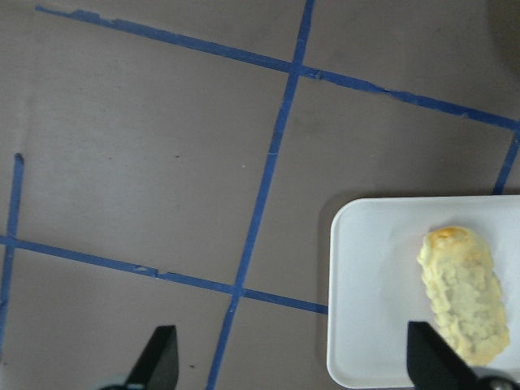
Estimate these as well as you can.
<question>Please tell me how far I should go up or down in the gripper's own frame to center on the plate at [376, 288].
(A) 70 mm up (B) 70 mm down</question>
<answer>B</answer>
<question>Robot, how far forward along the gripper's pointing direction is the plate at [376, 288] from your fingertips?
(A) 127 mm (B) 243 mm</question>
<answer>B</answer>
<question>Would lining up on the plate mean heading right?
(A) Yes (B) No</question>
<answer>A</answer>
